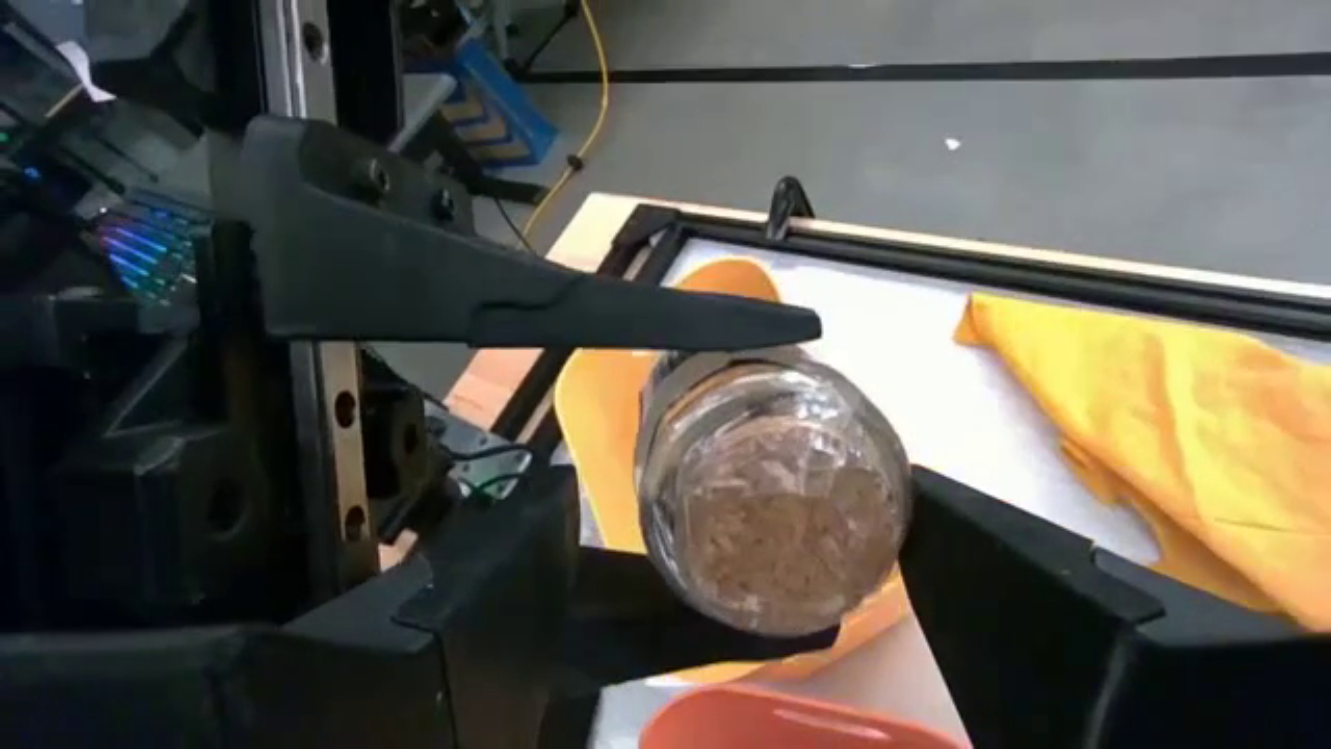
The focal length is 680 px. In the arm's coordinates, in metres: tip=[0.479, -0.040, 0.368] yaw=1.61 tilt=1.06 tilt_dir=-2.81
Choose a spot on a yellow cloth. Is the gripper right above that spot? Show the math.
Yellow cloth: pixel (1163, 417)
Spot straight below the gripper: (743, 490)
Error right in the image ≈ 0.143 m
Error up in the image ≈ 0.166 m
Image right, in the arm's axes = (cos(yaw), sin(yaw)) = (cos(1.61), sin(1.61)) = (-0.039, 0.999)
Image up, in the arm's axes = (-sin(yaw), cos(yaw)) = (-0.999, -0.039)
Move = error right × image right + error up × image up = 0.143 × (-0.039, 0.999) + 0.166 × (-0.999, -0.039) = (-0.171, 0.136) m
Goal = tip + move = (0.479, -0.040) + (-0.171, 0.136) = (0.308, 0.096) m
Distance to move = √((-0.171)² + 0.136²) = 0.218 m
Lined up (within 0.02 m)? 0.218 ≥ 0.02, so no
